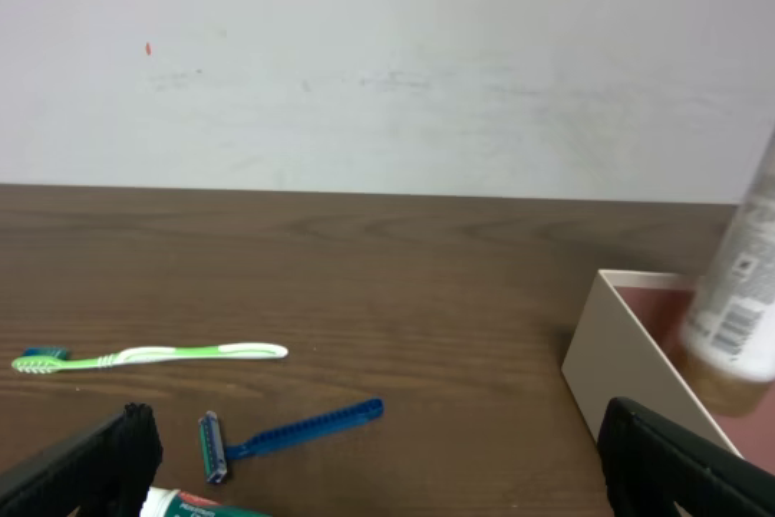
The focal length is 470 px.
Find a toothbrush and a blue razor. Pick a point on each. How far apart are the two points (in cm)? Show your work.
Toothbrush: at (43, 359), depth ≈ 33.0 cm
Blue razor: at (359, 414), depth ≈ 30.3 cm
Gap in the image plane ≈ 22.8 cm
Depth gap = 33.0 − 30.3 = 2.7 cm
Distance = √(gap in the image plane² + depth gap²) = √(22.8² + 2.7²) = 23.0 cm
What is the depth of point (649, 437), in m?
0.07
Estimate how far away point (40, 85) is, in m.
0.53
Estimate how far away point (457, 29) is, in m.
0.53
